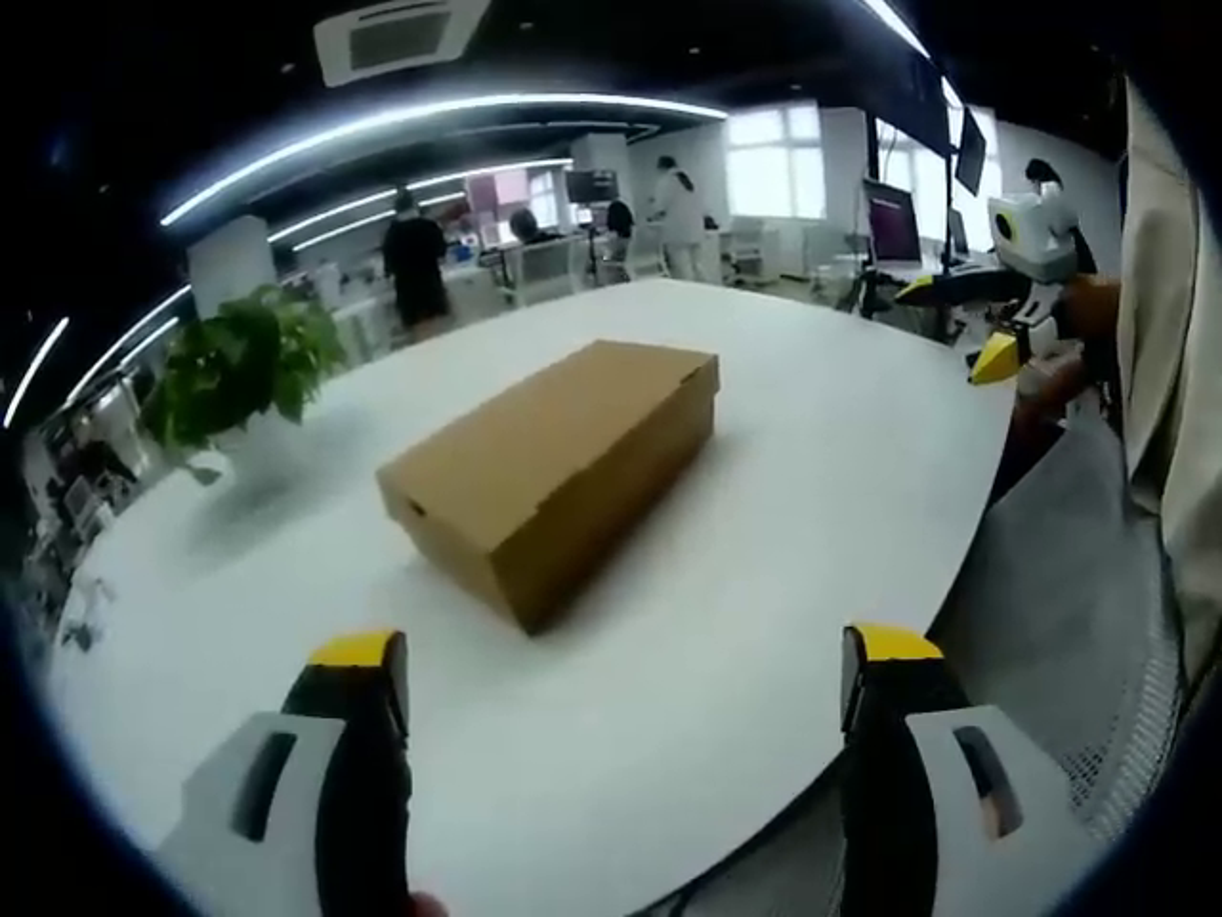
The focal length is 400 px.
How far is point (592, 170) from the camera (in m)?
3.298
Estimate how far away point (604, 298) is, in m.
1.105
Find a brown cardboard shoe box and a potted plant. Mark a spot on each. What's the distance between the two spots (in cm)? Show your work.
Brown cardboard shoe box: at (524, 491), depth ≈ 24.0 cm
Potted plant: at (287, 352), depth ≈ 41.3 cm
Offset in the image plane ≈ 45.8 cm
Depth offset = 41.3 - 24.0 = 17.3 cm
Total distance = sqrt(offset in the image plane^2 + depth offset^2) = sqrt(45.8^2 + 17.3^2) = 49.0 cm
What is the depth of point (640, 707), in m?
0.204
